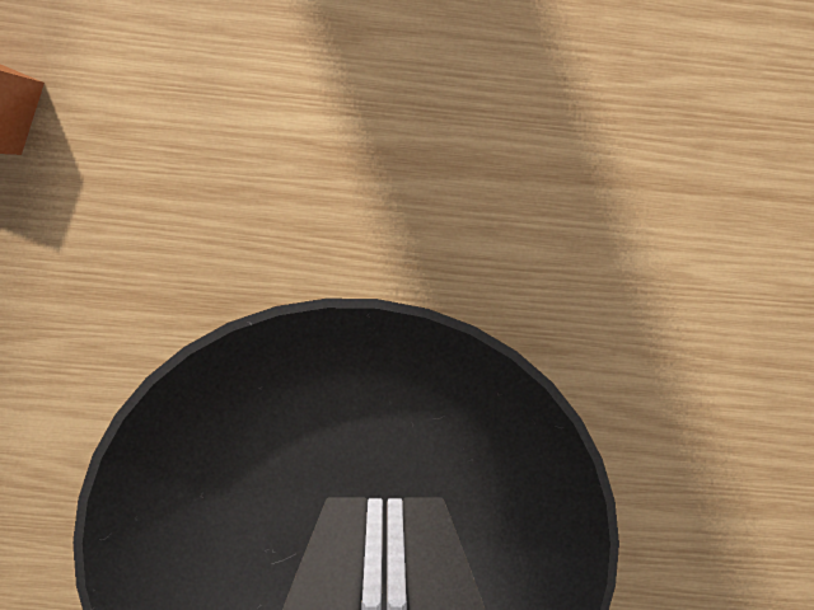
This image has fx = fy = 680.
The TCP must translate sideways to align with point <607, 544>, by 3 inches right.
In the tool frame, the up-or-down offset from the tool line to point <295, 84> is 3 inches up.
From the end effector fingertips to the bowl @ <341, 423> it is 6 inches.
The off-center distance of point <196, 325> from the gripper centerline is 3 inches left.
With respect to the fingers, point <295, 84> is located on the left.
